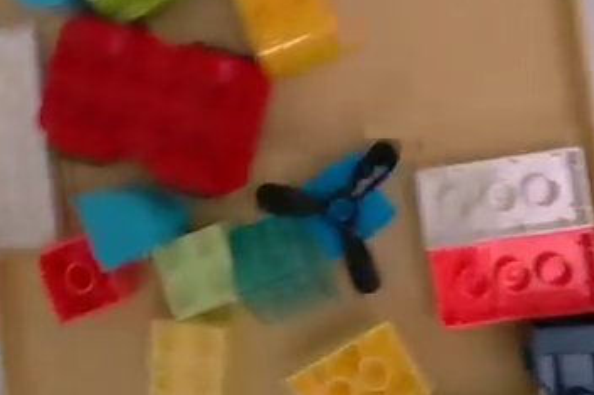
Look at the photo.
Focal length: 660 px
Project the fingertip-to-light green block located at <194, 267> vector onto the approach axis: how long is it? About 14.5 centimeters along the axis.
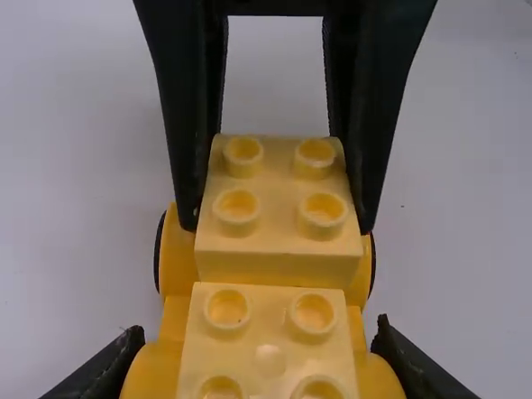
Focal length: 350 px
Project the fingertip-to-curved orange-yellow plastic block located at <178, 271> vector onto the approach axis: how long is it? About 0.6 centimeters along the axis.
